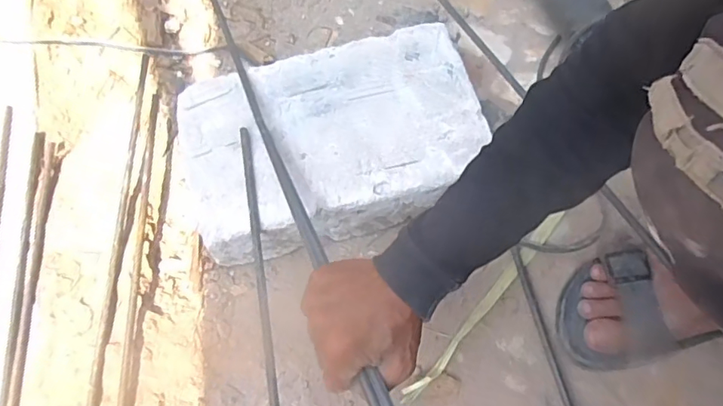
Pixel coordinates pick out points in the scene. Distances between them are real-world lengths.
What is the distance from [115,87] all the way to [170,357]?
376mm

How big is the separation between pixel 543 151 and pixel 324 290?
18.6cm

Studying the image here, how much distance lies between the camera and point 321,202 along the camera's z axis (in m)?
0.525

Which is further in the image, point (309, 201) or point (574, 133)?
point (309, 201)

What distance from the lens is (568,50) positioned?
2.067 ft

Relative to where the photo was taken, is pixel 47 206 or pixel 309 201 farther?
pixel 47 206

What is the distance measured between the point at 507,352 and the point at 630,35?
0.345 meters

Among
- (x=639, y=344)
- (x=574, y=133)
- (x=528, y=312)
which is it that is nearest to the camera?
(x=574, y=133)

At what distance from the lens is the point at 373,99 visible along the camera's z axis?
560mm

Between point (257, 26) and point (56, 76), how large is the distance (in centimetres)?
27.7

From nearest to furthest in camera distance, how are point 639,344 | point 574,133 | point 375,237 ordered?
1. point 574,133
2. point 639,344
3. point 375,237

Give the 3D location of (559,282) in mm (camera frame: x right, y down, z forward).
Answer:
(213, 85, 562)

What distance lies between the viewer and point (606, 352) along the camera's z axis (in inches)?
19.98

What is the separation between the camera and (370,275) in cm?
40.4

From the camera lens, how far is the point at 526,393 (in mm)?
522

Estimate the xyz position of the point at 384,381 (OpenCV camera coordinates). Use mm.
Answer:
(17, 131, 385)

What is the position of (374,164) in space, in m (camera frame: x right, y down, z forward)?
(0.013, -0.040, 0.532)

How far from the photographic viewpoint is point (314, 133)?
554 millimetres

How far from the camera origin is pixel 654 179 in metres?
0.225

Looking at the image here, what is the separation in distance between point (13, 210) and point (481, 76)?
0.590 metres

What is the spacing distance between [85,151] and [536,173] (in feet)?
1.827

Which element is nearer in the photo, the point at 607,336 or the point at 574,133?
the point at 574,133

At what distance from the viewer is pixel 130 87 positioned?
2.328 ft
